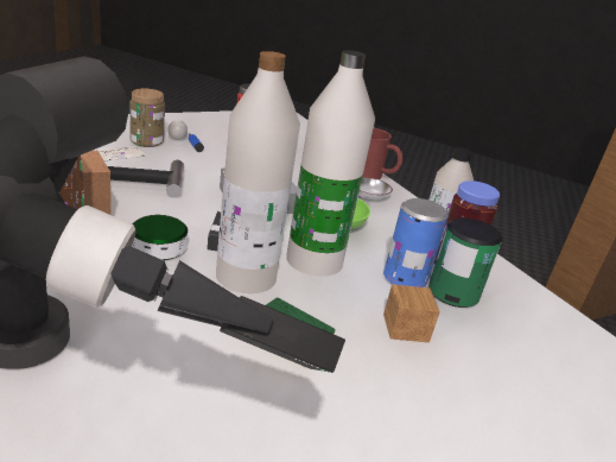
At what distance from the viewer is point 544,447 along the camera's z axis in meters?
0.64

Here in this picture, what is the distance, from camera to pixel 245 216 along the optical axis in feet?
2.42

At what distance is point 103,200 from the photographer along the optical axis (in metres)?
0.86

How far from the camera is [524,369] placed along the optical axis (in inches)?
29.41

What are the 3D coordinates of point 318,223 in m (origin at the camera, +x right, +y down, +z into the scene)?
(0.014, -0.010, 0.821)

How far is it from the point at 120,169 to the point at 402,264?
0.53 m

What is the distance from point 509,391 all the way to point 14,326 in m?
0.57

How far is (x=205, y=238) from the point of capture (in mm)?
908

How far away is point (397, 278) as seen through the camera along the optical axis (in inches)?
33.82

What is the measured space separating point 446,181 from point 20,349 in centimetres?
69.2

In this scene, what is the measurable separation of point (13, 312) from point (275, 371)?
0.29 meters

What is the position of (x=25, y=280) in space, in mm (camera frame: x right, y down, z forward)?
(-291, 51, 577)

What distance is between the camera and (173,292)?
415 millimetres

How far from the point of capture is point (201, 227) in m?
0.94
